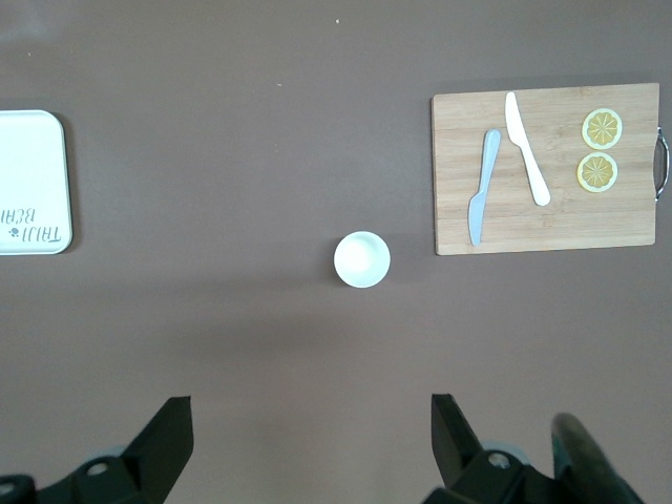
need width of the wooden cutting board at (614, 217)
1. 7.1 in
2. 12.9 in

2

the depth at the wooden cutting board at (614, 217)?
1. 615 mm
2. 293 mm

1

